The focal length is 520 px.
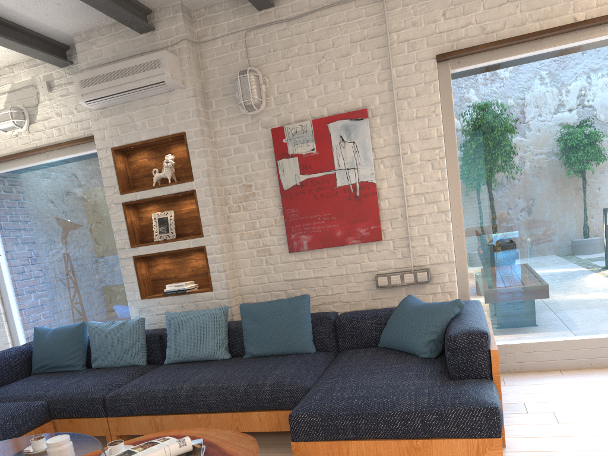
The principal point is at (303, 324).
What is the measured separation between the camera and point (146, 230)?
4.46 metres

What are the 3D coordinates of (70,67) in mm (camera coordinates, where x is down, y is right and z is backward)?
(-2156, -1959, -4340)

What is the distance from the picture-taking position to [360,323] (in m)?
3.64

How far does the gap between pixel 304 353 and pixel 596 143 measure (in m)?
2.43

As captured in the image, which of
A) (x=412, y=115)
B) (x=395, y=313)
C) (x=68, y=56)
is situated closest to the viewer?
(x=395, y=313)

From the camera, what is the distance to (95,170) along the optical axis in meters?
4.58

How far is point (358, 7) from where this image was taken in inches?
143

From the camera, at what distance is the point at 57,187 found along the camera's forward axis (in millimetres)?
4728

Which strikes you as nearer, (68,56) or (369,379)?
(369,379)

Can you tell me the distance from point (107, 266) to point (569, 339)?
3921 millimetres

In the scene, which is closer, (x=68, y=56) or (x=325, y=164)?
(x=325, y=164)

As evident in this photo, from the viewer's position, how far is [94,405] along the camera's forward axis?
11.3 ft

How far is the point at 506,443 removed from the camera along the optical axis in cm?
278

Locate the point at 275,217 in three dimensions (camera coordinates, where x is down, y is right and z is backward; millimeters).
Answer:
(-855, -224, -4117)

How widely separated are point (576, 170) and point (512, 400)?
5.41 feet

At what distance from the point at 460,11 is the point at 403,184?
3.82 feet

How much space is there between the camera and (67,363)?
13.8ft

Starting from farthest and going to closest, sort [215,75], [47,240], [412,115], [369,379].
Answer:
[47,240] → [215,75] → [412,115] → [369,379]

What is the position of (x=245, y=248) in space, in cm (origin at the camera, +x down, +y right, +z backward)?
(-62, -48, -424)

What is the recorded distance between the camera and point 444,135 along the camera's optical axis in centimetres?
369

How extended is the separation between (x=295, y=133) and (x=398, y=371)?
2.07m

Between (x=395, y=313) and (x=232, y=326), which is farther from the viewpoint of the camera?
(x=232, y=326)

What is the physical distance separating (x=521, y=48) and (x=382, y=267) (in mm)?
1718
